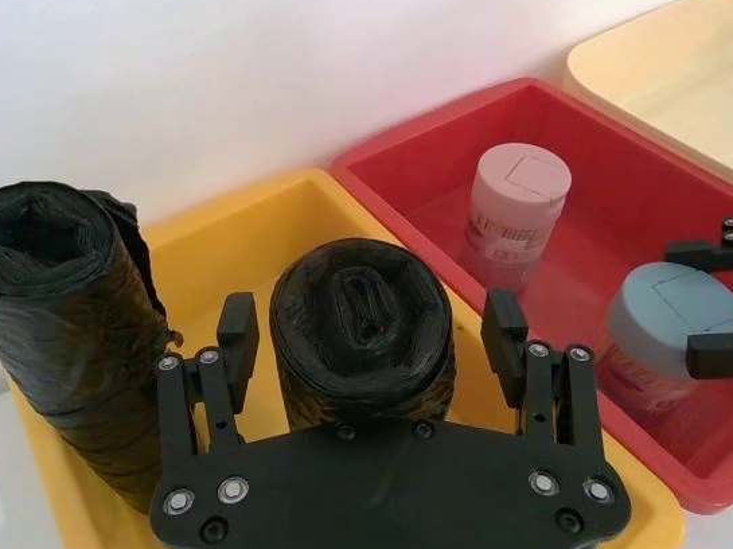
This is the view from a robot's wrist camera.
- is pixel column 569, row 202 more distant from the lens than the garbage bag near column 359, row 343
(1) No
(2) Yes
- (2) Yes
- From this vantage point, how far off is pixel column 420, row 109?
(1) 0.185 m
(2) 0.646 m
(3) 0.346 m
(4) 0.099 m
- (3) 0.346 m
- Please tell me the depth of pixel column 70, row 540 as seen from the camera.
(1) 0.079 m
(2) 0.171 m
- (2) 0.171 m
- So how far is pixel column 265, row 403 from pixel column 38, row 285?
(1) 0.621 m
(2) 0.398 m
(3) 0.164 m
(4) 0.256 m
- (3) 0.164 m
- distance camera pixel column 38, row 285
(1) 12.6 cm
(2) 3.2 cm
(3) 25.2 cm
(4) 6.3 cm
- (1) 12.6 cm
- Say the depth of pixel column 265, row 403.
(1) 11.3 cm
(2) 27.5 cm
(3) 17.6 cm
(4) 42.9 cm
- (2) 27.5 cm
